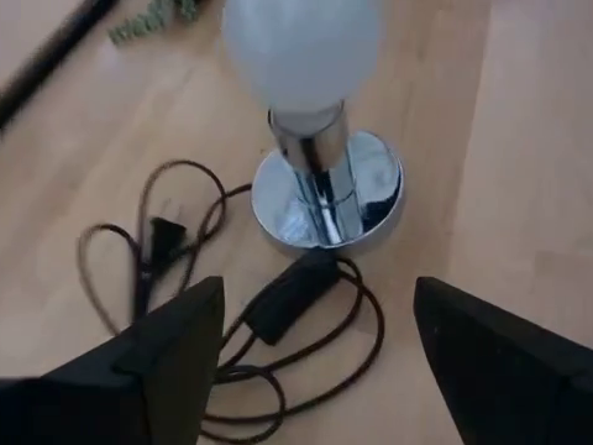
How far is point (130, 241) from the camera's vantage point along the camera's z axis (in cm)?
27.5

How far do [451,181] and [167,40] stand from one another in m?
0.356

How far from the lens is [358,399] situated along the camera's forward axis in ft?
0.614

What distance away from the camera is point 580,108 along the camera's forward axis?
0.817ft

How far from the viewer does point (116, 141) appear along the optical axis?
1.169 feet

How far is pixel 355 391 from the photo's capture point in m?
0.190

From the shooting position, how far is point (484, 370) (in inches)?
3.01

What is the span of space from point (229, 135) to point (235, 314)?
157mm

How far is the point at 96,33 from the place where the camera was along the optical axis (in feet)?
1.610

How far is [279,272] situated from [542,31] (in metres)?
0.267

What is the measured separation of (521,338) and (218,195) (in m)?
0.232

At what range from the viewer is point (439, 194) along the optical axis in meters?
0.237

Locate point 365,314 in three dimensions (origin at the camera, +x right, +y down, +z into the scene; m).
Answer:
(0.035, 0.048, 0.209)

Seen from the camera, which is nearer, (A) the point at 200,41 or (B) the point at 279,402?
(B) the point at 279,402

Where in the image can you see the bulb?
(303,56)

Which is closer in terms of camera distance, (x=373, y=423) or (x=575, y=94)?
(x=373, y=423)

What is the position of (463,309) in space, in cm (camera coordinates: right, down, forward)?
(3.5, 1.8, 8.5)

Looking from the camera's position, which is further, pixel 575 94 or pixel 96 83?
pixel 96 83
